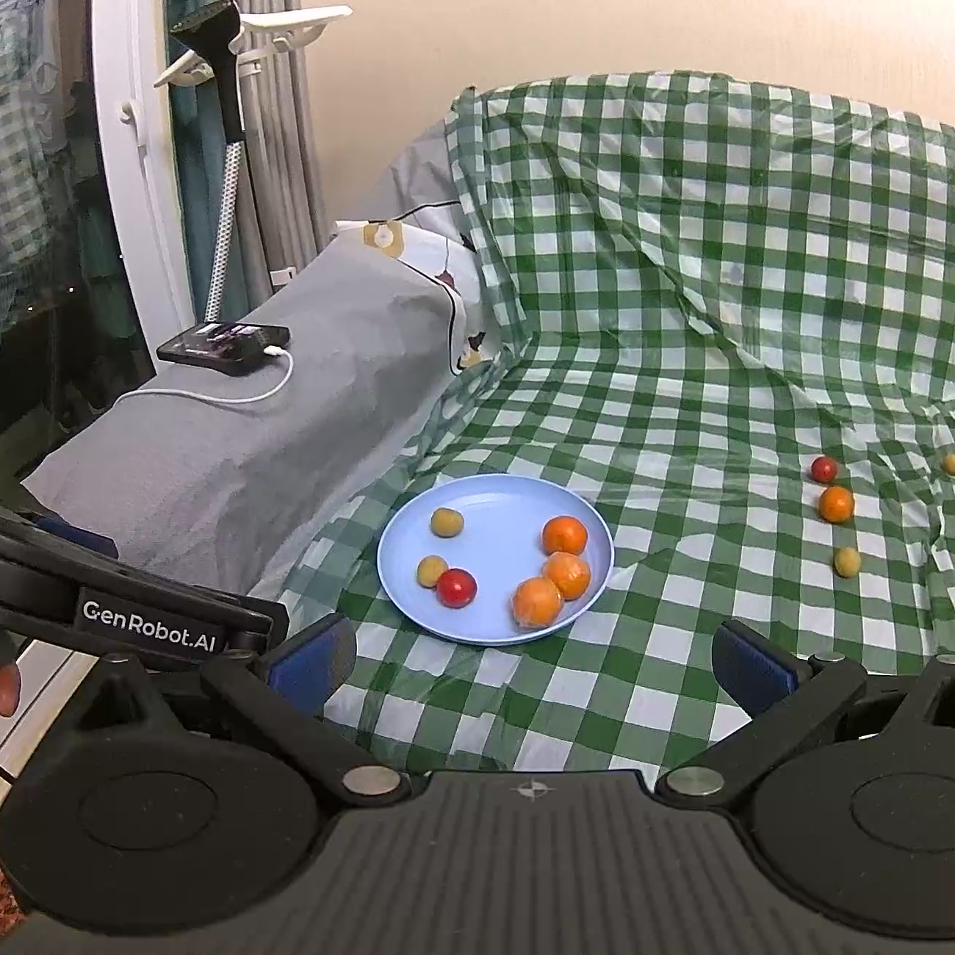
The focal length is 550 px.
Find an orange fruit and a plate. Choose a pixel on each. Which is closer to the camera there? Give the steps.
Orange fruit: at (566, 535), depth ≈ 46.2 cm
Plate: at (504, 508), depth ≈ 51.9 cm
Comparison: 46.2 < 51.9
Closer to the camera: orange fruit
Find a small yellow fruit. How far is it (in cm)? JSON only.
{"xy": [430, 568], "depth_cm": 44.1}
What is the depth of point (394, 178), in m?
0.733
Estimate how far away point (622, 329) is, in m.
0.749
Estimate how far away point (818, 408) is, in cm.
61.5
